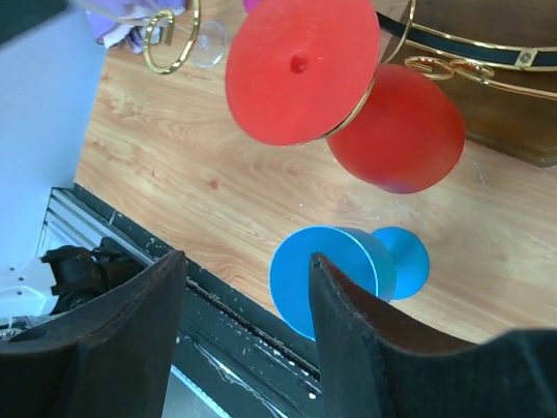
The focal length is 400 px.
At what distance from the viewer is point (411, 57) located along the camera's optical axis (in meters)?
0.391

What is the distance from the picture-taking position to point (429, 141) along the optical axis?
0.252 meters

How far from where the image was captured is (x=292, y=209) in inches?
19.33

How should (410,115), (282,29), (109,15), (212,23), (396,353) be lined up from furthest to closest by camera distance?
1. (109,15)
2. (212,23)
3. (410,115)
4. (282,29)
5. (396,353)

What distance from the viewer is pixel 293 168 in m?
0.493

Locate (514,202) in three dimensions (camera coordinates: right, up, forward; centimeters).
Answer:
(21.1, 0.6, 36.6)

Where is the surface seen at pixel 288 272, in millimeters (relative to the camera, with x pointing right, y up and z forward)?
(7, -49, 311)

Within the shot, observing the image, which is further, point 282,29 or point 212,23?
point 212,23

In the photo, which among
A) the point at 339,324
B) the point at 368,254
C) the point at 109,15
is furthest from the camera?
the point at 109,15

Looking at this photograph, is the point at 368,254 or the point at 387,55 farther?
the point at 387,55

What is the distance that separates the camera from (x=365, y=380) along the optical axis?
0.072 m

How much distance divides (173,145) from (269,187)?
193 millimetres

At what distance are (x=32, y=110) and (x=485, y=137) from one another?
0.732m

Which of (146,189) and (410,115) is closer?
(410,115)

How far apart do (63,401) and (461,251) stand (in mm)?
389

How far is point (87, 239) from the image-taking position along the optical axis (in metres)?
0.724

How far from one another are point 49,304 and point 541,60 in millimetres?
572

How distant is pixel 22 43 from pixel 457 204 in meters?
0.718

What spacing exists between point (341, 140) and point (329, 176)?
22.3 centimetres

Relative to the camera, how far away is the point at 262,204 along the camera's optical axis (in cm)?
51.6

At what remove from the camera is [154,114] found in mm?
635

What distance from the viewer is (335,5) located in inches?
6.47

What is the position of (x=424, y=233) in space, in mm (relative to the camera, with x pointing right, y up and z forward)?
(146, -24, 407)
